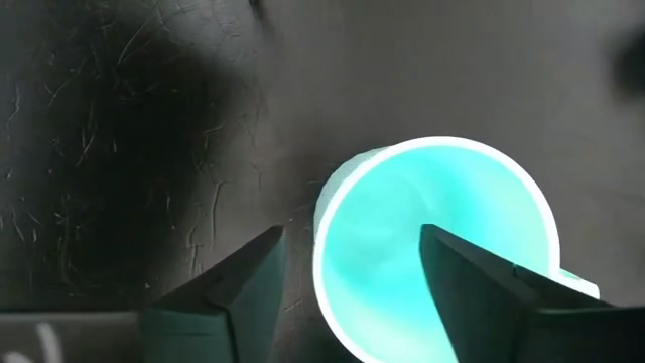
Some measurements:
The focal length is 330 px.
Work out how far the gripper fingertips are from the turquoise mug at (x=385, y=247).
[1] 0.097 metres
[2] 0.143 metres
Answer: [1] 0.097 metres
